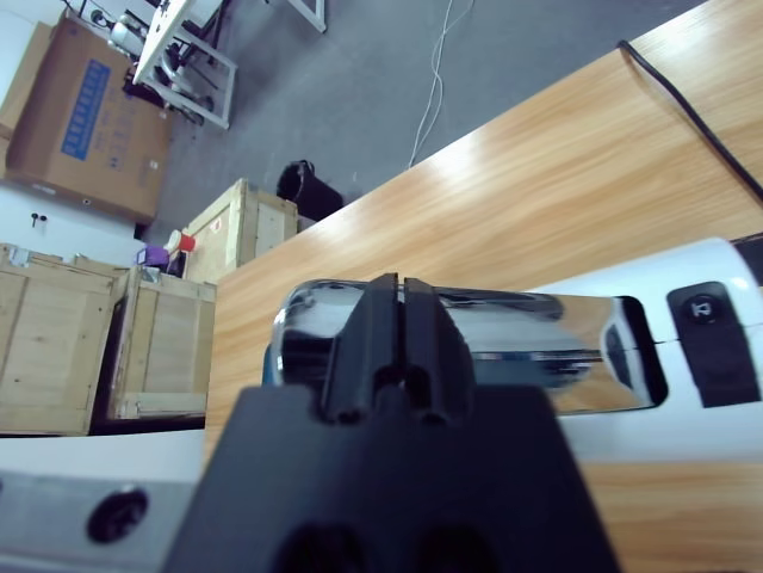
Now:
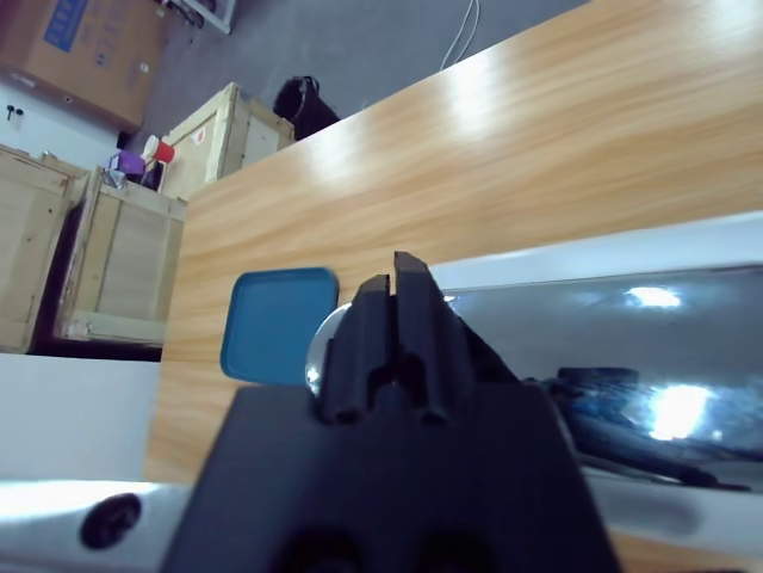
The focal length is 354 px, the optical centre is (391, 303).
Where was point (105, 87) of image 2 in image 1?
[120, 187]
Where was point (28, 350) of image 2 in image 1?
[88, 432]
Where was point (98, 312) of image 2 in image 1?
[145, 391]
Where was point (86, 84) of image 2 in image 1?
[103, 186]
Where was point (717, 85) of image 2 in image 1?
[597, 167]
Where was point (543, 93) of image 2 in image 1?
[482, 184]
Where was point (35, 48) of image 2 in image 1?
[53, 160]
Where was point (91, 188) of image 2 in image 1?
[132, 285]
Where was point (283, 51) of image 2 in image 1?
[278, 139]
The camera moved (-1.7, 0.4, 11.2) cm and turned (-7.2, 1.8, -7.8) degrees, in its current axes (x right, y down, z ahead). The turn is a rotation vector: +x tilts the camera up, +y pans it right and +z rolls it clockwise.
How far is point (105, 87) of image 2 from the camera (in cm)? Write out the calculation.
Match in image 1: (120, 187)
Lens distortion: too large to triangulate
Estimated depth ≈ 318.5 cm
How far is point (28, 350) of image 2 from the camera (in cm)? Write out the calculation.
Match in image 1: (88, 432)
Lens distortion: too large to triangulate
Estimated depth ≈ 71.4 cm
